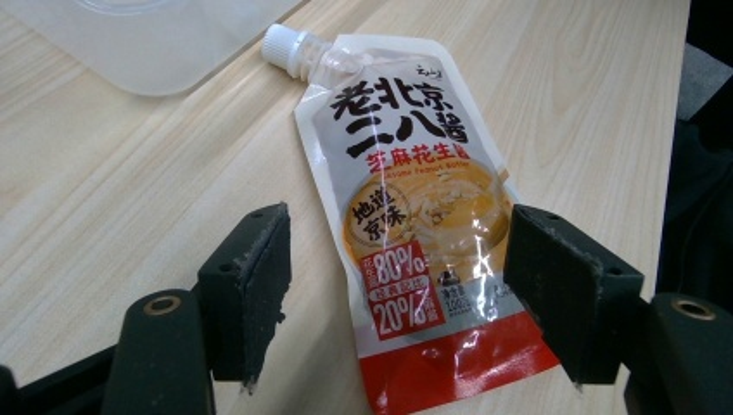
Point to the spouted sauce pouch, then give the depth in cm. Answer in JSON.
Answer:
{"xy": [415, 234], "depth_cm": 13.4}

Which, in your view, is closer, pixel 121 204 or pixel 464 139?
pixel 121 204

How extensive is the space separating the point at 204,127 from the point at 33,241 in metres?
0.071

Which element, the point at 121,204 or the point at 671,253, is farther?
the point at 671,253

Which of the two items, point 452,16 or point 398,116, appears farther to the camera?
point 452,16

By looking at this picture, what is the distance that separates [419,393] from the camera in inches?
4.74

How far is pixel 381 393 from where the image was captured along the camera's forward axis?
0.119 meters

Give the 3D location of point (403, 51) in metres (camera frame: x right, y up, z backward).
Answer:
(0.020, 0.078, -0.187)

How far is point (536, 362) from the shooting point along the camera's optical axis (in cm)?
12.6

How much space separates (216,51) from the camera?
0.542 feet

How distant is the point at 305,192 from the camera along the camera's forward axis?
0.153 meters

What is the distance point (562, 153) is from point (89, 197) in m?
0.211

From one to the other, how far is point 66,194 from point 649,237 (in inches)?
9.86

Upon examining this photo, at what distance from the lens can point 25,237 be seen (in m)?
0.125

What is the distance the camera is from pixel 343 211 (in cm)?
14.3

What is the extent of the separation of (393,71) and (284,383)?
5.31 inches

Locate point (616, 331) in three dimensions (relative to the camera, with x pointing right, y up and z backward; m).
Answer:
(0.046, -0.023, -0.068)

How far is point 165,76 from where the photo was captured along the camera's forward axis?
15.6 cm
